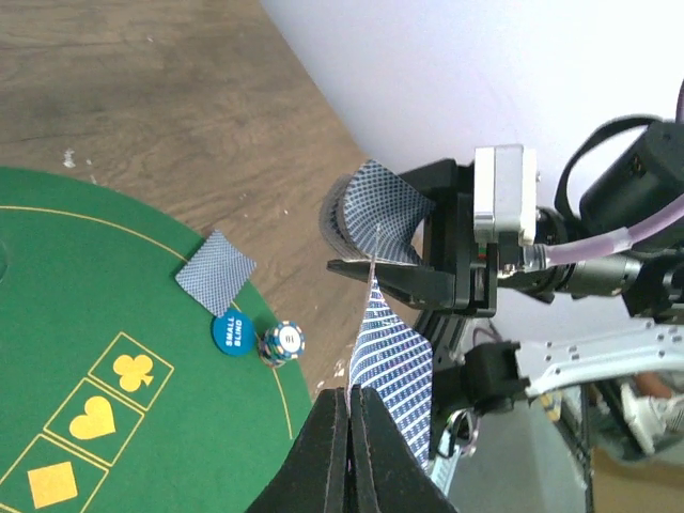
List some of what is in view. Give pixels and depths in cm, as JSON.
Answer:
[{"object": "blue small-blind disc", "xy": [232, 331], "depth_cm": 42.5}, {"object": "face-down card", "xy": [214, 273], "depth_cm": 44.0}]

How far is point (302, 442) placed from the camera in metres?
0.067

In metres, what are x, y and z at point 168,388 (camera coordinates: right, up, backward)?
(-0.154, -0.111, -0.361)

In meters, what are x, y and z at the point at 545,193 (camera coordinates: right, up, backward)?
(0.346, 0.115, -0.722)

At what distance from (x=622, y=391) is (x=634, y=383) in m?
0.046

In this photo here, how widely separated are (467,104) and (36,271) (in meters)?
0.659

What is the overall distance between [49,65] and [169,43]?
17.3cm

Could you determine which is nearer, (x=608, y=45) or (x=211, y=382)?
(x=211, y=382)

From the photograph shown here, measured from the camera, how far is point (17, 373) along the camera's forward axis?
291mm

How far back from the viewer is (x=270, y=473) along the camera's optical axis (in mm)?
398

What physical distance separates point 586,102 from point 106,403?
734mm

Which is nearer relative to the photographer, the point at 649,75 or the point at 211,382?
the point at 211,382

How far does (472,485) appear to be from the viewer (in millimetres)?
621

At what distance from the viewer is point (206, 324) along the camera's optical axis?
413 millimetres

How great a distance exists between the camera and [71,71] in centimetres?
42.0

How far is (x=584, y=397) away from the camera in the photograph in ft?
3.776

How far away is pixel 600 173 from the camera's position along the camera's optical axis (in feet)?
2.214

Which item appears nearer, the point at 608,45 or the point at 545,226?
the point at 545,226
